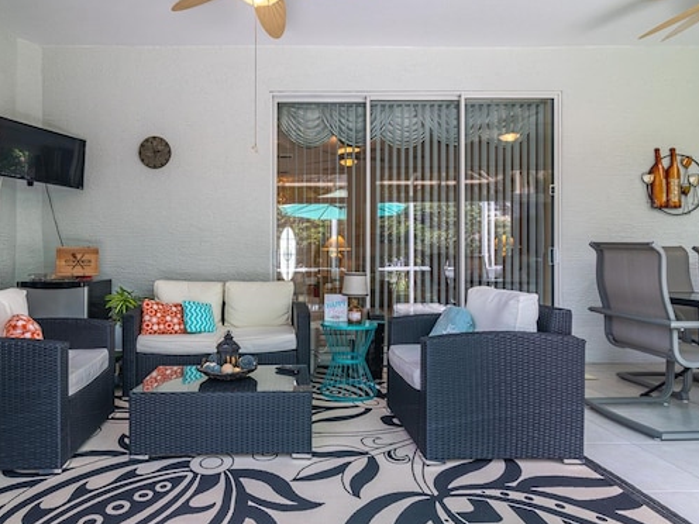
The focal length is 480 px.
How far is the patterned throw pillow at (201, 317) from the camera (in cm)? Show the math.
Endpoints: (183, 317), (215, 317)
True size ≈ 24.9 cm
Size in pixels = 215 - 183 = 32 px
Depth = focal length * true size / size in pixels = 480 * 24.9 / 32 = 373.5 cm
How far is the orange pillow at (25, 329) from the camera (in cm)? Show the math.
Endpoints: (3, 330), (43, 333)
True size ≈ 21.9 cm
Size in pixels = sqrt((43 - 3)^2 + (333 - 330)^2) = 40 px
Depth = focal length * true size / size in pixels = 480 * 21.9 / 40 = 262.8 cm
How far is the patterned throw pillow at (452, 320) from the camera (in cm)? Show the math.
Endpoints: (430, 330), (475, 327)
True size ≈ 27.3 cm
Size in pixels = sqrt((475 - 430)^2 + (330 - 327)^2) = 45 px
Depth = focal length * true size / size in pixels = 480 * 27.3 / 45 = 291.2 cm
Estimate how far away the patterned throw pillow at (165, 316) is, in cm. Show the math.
Endpoints: (141, 317), (184, 317)
True size ≈ 33.3 cm
Size in pixels = 184 - 141 = 43 px
Depth = focal length * true size / size in pixels = 480 * 33.3 / 43 = 371.7 cm
